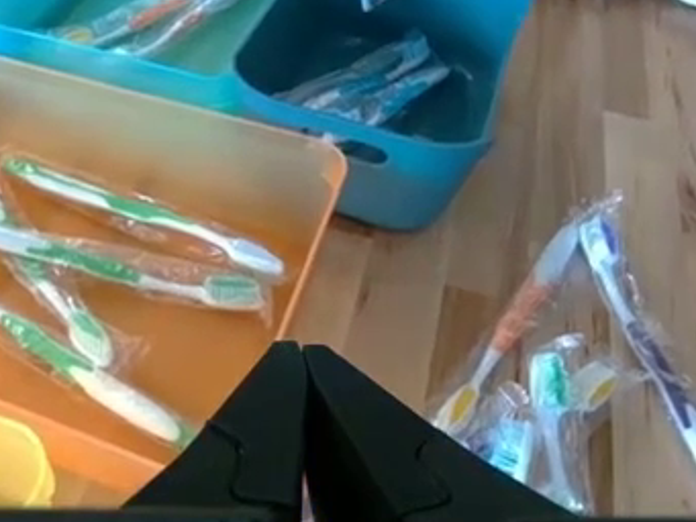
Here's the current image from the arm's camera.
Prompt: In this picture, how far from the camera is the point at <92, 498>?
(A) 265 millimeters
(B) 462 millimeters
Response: A

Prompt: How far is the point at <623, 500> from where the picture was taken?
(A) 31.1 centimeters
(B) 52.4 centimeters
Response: A

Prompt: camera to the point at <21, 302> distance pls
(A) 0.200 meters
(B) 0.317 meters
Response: B

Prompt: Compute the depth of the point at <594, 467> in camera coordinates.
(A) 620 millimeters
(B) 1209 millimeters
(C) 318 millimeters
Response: C

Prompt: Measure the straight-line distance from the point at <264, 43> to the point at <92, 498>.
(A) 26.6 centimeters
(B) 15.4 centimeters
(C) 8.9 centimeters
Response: A

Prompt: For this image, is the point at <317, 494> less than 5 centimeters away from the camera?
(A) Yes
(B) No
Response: B

